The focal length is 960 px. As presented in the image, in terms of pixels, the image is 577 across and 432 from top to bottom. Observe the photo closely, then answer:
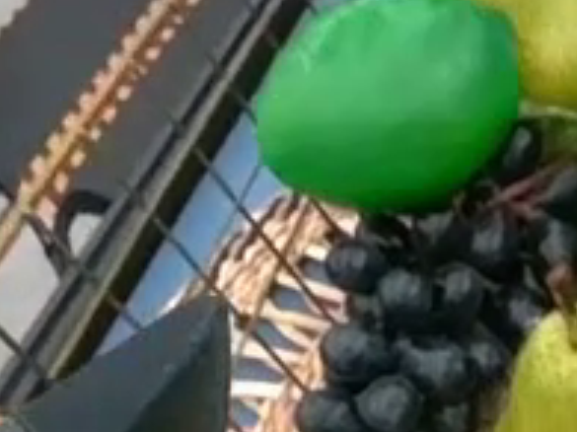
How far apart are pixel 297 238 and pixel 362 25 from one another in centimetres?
11.6

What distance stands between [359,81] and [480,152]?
4.2cm

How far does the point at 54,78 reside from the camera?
2140 millimetres

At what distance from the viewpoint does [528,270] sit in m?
0.303

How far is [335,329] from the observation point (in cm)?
27.7

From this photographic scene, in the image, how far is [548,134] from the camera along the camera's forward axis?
31.1 centimetres

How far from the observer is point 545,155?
31.0 centimetres

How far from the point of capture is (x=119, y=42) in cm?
215.0

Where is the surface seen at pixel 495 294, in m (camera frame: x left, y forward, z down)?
(-0.066, 0.301, 0.025)

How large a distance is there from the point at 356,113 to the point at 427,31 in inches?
1.28

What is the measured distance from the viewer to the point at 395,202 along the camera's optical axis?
0.950 ft

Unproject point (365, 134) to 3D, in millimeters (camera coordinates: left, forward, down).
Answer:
(-23, 279, -24)

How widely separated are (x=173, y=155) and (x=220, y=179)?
25 mm

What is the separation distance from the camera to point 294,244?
1.241ft

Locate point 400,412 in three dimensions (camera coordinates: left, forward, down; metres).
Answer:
(-0.031, 0.264, 0.054)

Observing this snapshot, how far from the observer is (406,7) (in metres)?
0.285
